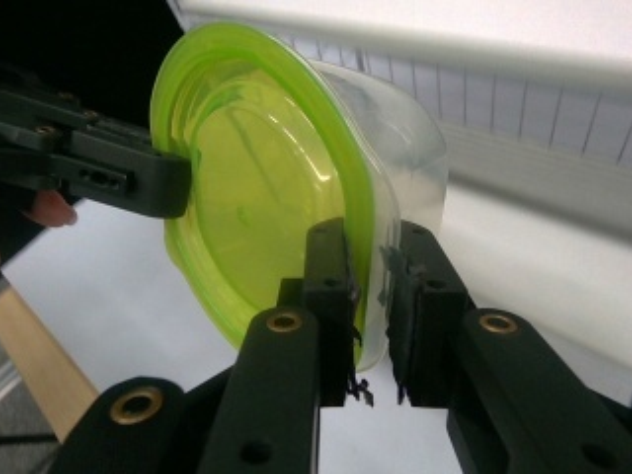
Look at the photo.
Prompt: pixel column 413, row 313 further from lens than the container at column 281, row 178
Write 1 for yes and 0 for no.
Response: 0

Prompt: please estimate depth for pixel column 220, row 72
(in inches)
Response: 5.0 inches.

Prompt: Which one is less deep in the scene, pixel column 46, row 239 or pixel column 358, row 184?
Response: Pixel column 358, row 184.

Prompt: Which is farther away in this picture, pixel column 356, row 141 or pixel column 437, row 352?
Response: Pixel column 356, row 141.

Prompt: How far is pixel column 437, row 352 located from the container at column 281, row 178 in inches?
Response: 2.7 inches.

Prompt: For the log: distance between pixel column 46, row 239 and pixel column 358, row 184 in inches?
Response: 18.7 inches.

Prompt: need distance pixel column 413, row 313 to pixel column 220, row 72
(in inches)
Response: 3.7 inches.

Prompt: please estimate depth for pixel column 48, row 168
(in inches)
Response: 5.5 inches.

